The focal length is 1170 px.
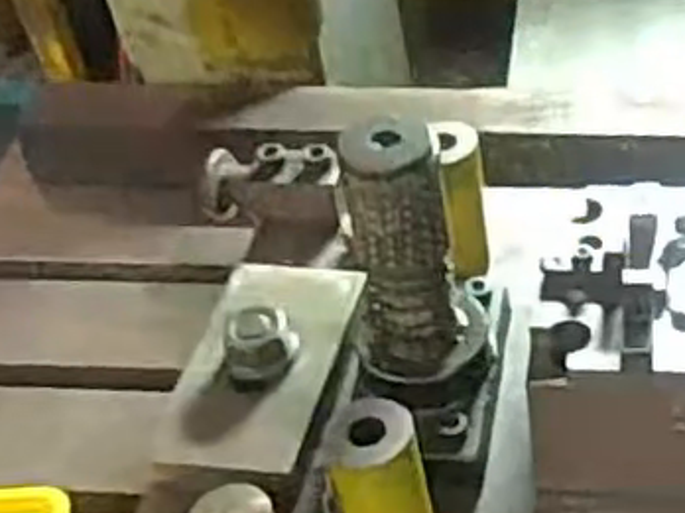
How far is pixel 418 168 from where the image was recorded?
54.6cm

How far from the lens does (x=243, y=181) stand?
798 mm

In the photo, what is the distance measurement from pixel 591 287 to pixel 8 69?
3.817 ft

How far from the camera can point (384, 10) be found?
1.30 m

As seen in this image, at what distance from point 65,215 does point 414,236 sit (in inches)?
24.71

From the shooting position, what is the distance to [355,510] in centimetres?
54.9

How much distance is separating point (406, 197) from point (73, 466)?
456 millimetres

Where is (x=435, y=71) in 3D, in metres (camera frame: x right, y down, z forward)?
(0.112, -0.213, 1.364)

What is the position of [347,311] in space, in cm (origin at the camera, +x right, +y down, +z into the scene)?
(0.5, 3.2, 69.4)

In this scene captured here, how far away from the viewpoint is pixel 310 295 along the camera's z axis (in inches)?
27.76

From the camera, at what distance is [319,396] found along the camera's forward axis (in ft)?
2.14

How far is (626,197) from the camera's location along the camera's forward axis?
610 mm

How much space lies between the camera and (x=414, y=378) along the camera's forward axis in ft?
2.02

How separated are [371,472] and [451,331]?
118mm

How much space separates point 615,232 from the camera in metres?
0.58

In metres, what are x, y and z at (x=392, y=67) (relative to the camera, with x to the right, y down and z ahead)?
(0.061, -0.210, 1.330)
